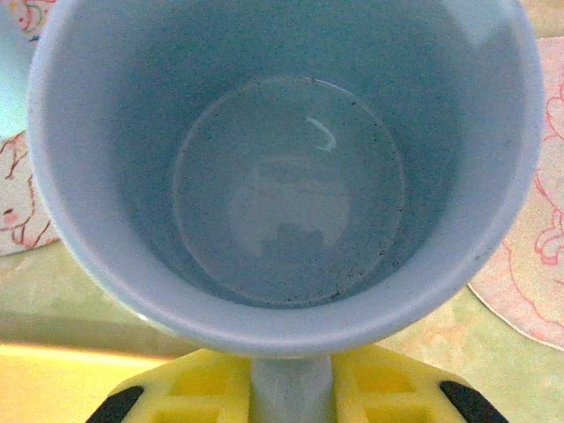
From the lens, the point at <400, 25> is about 3 inches away.
Between the point at <68, 151> and the point at <405, 88>, the greater distance from the camera belongs to the point at <405, 88>.
Of the two, the point at <117, 40> and the point at <238, 163>, the one nearest the camera is the point at <117, 40>.
The point at <400, 25> and the point at <68, 151> sit about 3 inches from each other.
Of the point at <374, 192> and the point at <533, 239>, the lower depth value goes to the point at <374, 192>.
distance from the point at <374, 192> to the point at <238, 163> is roughly 2 inches
